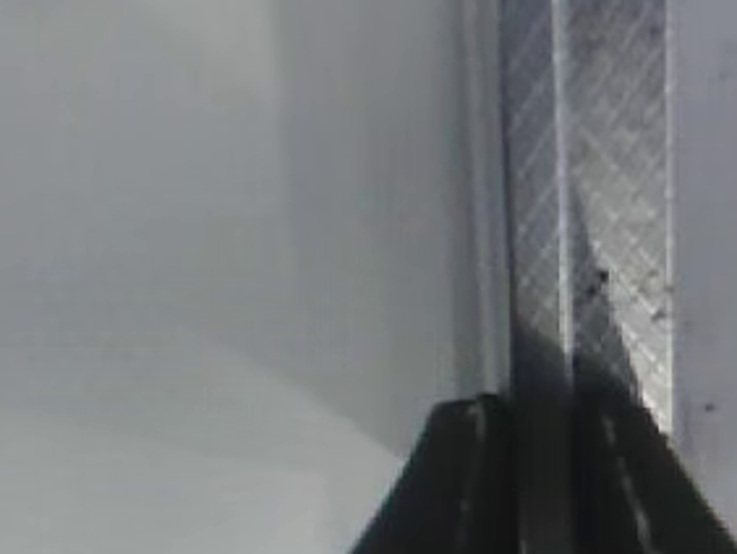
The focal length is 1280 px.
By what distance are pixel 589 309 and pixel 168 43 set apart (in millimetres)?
41

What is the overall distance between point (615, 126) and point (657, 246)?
11mm

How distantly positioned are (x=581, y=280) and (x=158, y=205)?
0.036 meters

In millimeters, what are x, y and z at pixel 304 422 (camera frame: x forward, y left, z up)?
(119, 6, -13)

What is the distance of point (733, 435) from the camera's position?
4.56 inches

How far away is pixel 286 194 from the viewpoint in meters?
0.109

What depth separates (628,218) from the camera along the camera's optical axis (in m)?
0.104

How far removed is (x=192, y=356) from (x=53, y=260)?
1.4 centimetres

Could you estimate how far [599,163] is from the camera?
0.102 m

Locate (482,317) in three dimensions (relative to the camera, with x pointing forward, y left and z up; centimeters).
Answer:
(11.2, -1.0, -0.4)

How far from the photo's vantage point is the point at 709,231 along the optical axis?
0.351ft

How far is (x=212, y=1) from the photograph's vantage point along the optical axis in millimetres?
102

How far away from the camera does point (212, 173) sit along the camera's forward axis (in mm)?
108

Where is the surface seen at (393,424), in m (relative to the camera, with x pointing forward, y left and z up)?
(0.118, -0.002, -0.013)

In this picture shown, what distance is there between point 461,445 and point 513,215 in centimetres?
1.9

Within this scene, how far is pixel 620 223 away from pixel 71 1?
47 millimetres

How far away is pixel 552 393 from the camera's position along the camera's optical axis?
0.112 m

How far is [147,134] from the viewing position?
10.7cm
